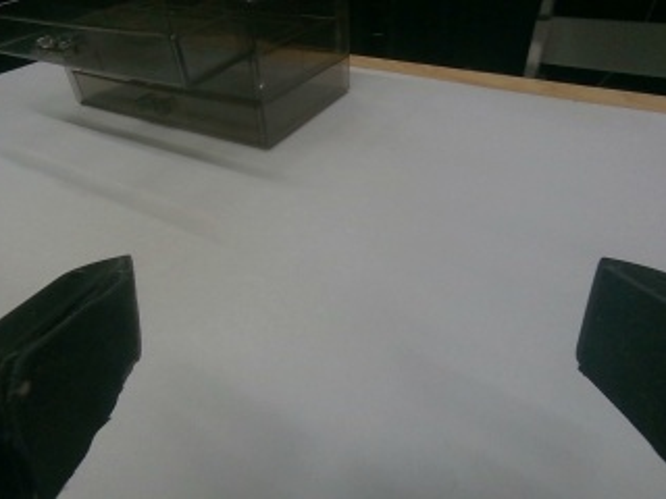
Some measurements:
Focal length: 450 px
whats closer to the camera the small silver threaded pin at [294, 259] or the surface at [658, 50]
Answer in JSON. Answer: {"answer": null}
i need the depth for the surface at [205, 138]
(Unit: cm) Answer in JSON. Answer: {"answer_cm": 36.6}
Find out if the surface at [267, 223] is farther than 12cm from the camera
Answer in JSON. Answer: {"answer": true}
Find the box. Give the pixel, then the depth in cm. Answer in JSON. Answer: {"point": [184, 63], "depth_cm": 25.2}
